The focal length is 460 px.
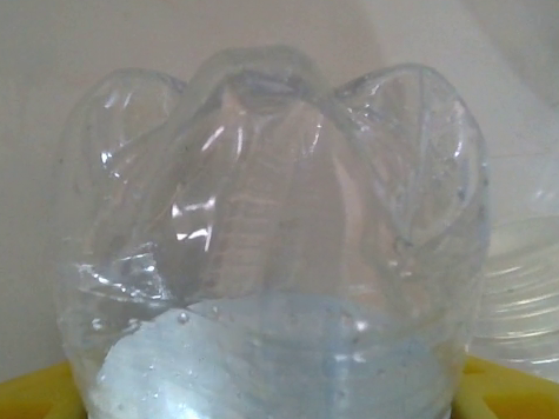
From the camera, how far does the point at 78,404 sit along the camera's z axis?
0.068 m

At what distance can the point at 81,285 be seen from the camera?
0.112 metres

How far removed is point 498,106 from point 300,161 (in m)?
0.070

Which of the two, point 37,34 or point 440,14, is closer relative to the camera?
point 37,34

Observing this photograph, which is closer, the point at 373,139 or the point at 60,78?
the point at 60,78

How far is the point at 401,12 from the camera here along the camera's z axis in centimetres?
14.0

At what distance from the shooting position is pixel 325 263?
0.431 ft

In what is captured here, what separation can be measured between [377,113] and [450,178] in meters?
0.030

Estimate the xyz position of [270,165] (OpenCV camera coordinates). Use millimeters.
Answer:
(-3, -12, 127)

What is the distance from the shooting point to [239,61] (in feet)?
0.414

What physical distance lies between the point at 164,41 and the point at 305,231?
6.4cm

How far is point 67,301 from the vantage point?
0.112 metres

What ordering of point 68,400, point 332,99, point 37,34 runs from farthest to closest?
point 332,99
point 37,34
point 68,400

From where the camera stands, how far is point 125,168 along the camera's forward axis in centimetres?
11.8

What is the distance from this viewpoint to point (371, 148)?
0.135 m

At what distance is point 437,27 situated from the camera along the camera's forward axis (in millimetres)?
143

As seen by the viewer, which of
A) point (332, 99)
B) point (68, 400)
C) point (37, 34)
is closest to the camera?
point (68, 400)

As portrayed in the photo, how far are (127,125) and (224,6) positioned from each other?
0.139ft

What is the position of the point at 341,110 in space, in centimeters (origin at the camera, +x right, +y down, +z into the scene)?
(1.8, -2.9, 13.3)

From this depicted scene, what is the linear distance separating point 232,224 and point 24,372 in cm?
6.3

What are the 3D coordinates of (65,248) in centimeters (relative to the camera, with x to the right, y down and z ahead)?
(-5.3, 1.0, 11.3)

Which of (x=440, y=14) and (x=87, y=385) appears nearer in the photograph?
(x=87, y=385)

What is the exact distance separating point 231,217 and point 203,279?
1.8 cm
